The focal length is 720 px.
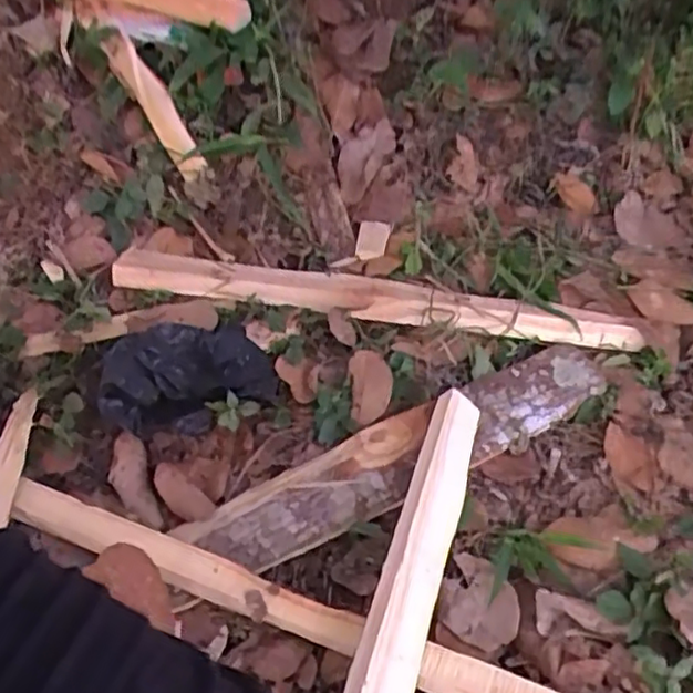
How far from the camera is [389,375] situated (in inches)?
32.94

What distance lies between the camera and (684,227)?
3.204 ft

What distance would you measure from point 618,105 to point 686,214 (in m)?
0.189

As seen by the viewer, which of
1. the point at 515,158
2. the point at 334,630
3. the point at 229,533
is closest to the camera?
the point at 334,630

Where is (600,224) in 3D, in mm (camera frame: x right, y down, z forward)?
(351, -169, 1000)

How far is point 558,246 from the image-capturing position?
3.134 feet

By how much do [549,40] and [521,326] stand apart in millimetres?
460

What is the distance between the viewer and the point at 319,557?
70.2 centimetres

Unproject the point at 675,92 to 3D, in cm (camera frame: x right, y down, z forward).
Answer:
(44.2, -34.1, 97.1)

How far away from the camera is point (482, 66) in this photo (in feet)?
3.665

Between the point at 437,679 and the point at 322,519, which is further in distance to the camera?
the point at 322,519

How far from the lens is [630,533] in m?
0.689

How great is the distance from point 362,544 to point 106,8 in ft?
2.701

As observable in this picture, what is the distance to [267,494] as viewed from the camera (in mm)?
743

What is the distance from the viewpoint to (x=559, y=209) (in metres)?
1.010

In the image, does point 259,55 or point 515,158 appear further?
point 515,158

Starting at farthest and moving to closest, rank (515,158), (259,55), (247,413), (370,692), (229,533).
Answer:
(515,158) > (259,55) > (247,413) > (229,533) > (370,692)

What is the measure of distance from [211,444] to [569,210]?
1.916 ft

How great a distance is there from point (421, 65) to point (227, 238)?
0.405m

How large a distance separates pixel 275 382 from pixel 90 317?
247mm

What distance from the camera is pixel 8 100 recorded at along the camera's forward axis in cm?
103.0

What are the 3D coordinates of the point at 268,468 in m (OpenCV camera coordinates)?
(-0.083, 0.131, 0.774)

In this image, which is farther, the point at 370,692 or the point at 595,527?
the point at 595,527
